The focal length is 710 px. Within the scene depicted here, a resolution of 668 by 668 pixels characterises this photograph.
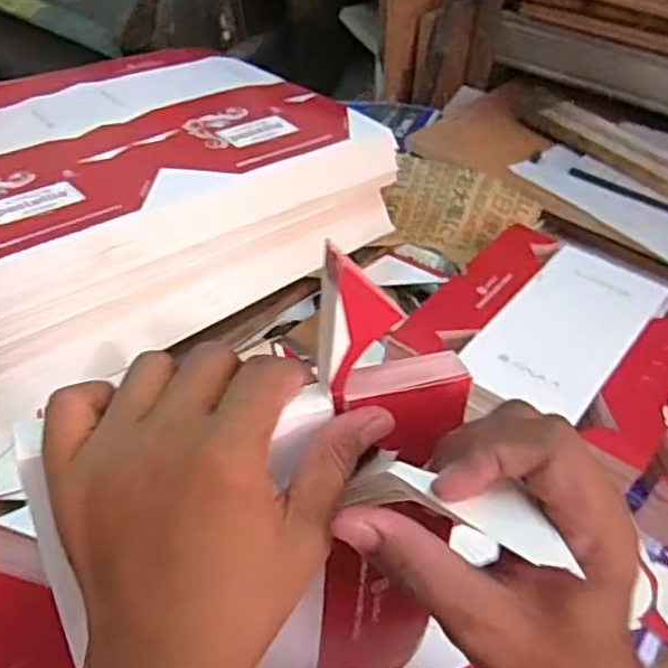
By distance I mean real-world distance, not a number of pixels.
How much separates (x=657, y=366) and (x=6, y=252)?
610mm

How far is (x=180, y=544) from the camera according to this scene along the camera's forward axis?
9.04 inches

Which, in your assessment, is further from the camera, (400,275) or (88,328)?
(400,275)

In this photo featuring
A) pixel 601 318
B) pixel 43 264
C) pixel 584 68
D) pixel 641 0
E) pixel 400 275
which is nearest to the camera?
pixel 43 264

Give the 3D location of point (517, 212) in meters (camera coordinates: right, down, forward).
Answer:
(0.223, -0.148, 0.896)

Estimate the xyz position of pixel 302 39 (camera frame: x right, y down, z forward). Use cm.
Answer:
(-6.0, -53.3, 132.0)

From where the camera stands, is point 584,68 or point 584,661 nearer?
point 584,661

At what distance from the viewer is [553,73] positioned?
1.105 metres

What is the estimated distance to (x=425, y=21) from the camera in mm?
1063

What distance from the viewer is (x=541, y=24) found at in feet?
3.448

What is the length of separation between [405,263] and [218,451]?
0.643 m

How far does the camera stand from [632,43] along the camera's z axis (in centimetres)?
99.2

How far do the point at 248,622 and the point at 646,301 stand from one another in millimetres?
659

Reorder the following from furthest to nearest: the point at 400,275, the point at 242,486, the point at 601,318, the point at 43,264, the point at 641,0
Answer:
the point at 641,0, the point at 400,275, the point at 601,318, the point at 43,264, the point at 242,486

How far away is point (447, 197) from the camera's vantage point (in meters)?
0.910

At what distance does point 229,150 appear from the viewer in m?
0.796

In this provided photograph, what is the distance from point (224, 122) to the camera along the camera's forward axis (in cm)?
84.7

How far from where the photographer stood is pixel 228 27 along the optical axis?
4.265ft

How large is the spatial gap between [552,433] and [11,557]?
21.4 cm

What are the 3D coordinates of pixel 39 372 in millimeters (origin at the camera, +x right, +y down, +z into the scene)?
(-277, 36, 651)

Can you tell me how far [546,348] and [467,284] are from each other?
115 millimetres

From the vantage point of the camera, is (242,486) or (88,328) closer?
(242,486)

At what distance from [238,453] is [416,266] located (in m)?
0.630
